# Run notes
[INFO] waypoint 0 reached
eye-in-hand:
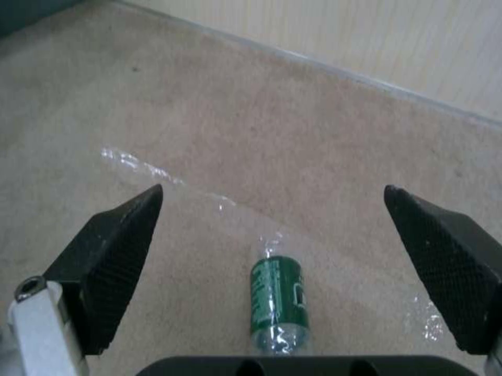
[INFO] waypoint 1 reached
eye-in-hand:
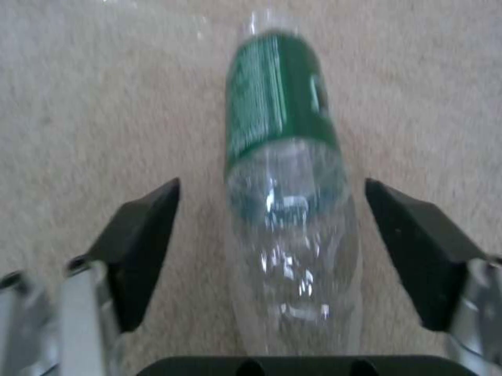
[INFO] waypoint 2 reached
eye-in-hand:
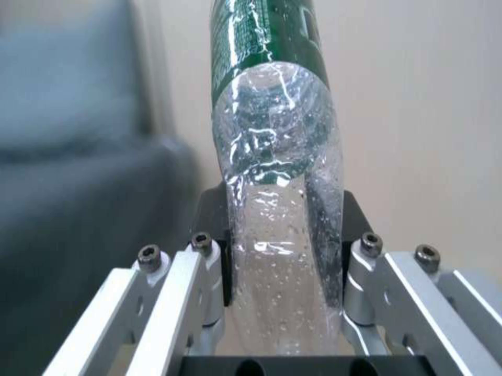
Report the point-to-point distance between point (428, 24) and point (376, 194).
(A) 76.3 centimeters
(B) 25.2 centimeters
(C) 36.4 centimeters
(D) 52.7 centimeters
B
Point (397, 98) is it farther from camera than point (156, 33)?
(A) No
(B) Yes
A
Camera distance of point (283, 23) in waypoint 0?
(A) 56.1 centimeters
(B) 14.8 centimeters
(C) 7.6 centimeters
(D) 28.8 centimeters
A
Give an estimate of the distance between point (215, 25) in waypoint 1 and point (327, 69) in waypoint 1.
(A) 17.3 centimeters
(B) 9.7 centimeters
B
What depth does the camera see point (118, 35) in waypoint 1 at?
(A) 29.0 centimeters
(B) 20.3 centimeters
B
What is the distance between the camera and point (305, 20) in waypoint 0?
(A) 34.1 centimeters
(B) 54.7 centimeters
B
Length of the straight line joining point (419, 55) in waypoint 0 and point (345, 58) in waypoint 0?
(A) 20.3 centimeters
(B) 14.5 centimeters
B
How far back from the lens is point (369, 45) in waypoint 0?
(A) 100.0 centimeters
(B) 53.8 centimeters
B
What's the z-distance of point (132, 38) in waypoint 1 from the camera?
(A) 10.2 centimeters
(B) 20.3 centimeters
B
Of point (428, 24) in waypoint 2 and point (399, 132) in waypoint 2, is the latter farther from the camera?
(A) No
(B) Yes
B
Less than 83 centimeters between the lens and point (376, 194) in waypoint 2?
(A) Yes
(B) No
A
